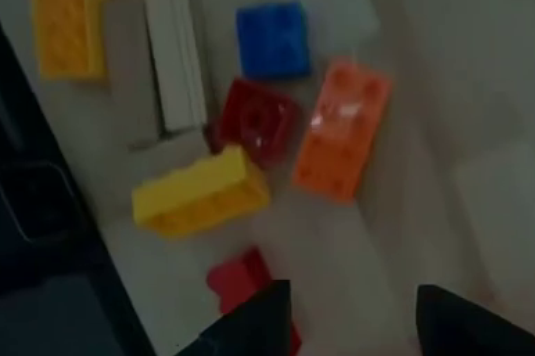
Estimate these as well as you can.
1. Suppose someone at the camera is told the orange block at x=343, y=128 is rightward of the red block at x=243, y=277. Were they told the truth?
yes
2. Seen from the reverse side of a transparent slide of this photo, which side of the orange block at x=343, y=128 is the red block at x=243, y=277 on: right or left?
right
